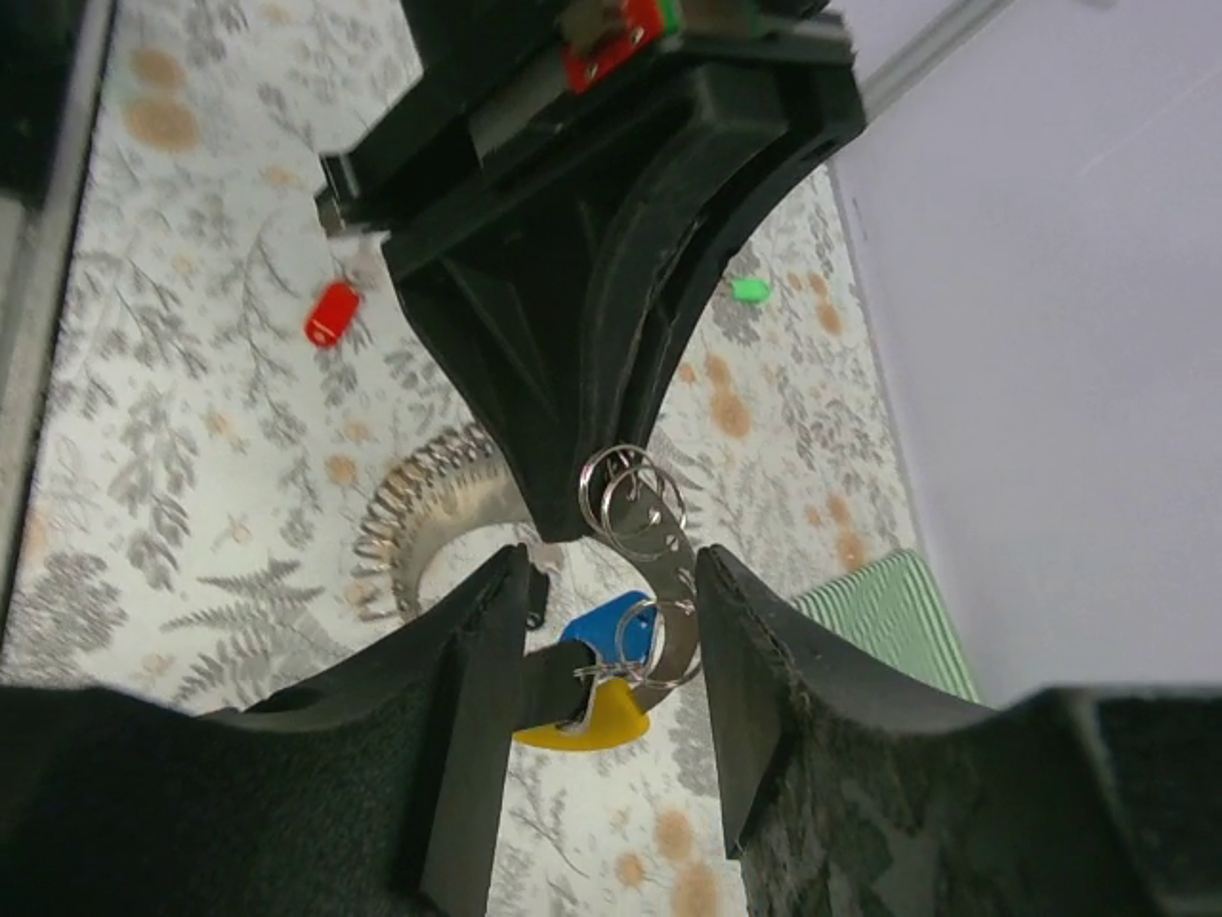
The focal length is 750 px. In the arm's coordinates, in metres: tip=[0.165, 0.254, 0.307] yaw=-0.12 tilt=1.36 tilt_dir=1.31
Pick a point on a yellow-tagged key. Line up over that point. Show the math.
Yellow-tagged key: at (617, 725)
Spot straight below the gripper: (291, 716)
Offset right in the picture ≈ 0.035 m
Offset up in the picture ≈ -0.025 m
Picture right, in the arm's axes = (cos(yaw), sin(yaw)) = (cos(-0.12), sin(-0.12)) = (0.993, -0.120)
Picture up, in the arm's axes = (-sin(yaw), cos(yaw)) = (0.120, 0.993)
Move = offset right × picture right + offset up × picture up = 0.035 × (0.993, -0.120) + (-0.025) × (0.120, 0.993) = (0.032, -0.029) m
Goal = tip + move = (0.165, 0.254) + (0.032, -0.029) = (0.197, 0.225) m
Distance to move = √(0.032² + (-0.029)²) = 0.043 m
Already lined up (within 0.02 m)? 0.043 ≥ 0.02, so no
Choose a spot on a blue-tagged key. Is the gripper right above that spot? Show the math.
Blue-tagged key: at (596, 625)
Spot straight below the gripper: (291, 716)
Offset right in the picture ≈ 0.032 m
Offset up in the picture ≈ 0.003 m
Picture right, in the arm's axes = (cos(yaw), sin(yaw)) = (cos(-0.12), sin(-0.12)) = (0.993, -0.120)
Picture up, in the arm's axes = (-sin(yaw), cos(yaw)) = (0.120, 0.993)
Move = offset right × picture right + offset up × picture up = 0.032 × (0.993, -0.120) + 0.003 × (0.120, 0.993) = (0.032, -0.001) m
Goal = tip + move = (0.165, 0.254) + (0.032, -0.001) = (0.197, 0.253) m
Distance to move = √(0.032² + (-0.001)²) = 0.032 m
Lined up (within 0.02 m)? 0.032 ≥ 0.02, so no
